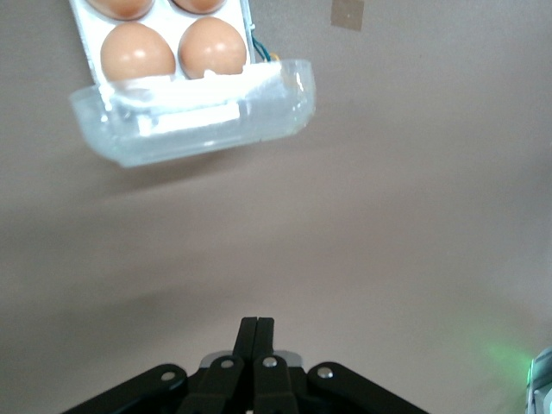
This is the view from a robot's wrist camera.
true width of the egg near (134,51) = 39 mm.
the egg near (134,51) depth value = 190 mm.
